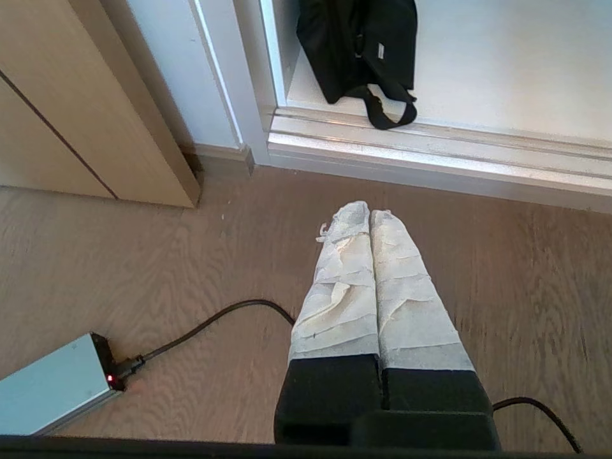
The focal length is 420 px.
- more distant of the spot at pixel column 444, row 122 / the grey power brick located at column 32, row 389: the spot at pixel column 444, row 122
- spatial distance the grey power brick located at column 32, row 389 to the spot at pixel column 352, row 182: 0.658 m
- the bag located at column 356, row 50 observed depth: 0.797 m
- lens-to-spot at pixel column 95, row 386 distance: 0.651 m
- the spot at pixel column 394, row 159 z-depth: 0.786 m
